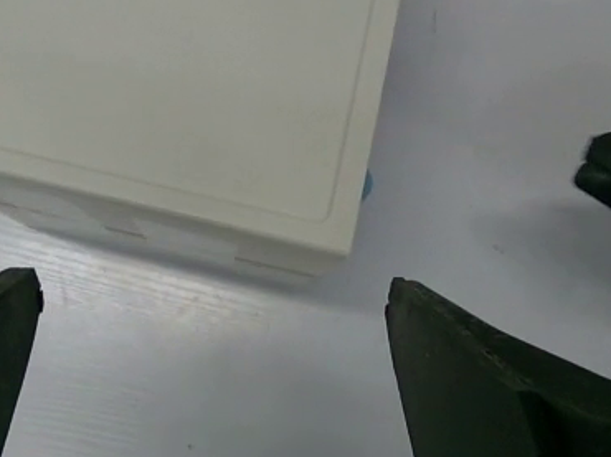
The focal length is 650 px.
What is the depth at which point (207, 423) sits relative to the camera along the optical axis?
36.8 cm

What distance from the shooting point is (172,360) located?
372 mm

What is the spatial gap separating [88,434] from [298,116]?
23.3cm

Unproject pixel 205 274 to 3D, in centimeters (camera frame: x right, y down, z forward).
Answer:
(-5.9, 2.7, 38.2)

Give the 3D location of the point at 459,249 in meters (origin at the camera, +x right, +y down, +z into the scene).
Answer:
(0.092, 0.013, 0.406)

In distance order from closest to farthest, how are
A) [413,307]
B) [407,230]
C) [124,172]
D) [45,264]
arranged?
[413,307] → [124,172] → [45,264] → [407,230]

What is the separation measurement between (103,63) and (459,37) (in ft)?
0.893

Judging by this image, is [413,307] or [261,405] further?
[261,405]

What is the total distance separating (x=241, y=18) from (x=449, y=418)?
0.178m

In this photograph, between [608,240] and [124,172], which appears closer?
[124,172]

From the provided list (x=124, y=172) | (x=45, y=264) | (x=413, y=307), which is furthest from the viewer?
(x=45, y=264)

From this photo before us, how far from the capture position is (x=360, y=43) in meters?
0.246

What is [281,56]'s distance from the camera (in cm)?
24.1

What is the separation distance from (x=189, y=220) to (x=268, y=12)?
85 mm

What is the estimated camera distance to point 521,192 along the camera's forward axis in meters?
0.417

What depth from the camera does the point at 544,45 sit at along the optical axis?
43.7cm

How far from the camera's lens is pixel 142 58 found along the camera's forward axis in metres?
0.233

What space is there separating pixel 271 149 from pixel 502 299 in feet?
0.739

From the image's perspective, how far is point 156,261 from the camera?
37.7cm

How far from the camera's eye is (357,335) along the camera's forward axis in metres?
0.388

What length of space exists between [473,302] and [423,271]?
0.035 meters

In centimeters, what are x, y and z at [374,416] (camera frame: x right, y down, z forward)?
(3.9, 10.8, 38.2)

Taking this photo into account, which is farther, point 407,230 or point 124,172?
point 407,230
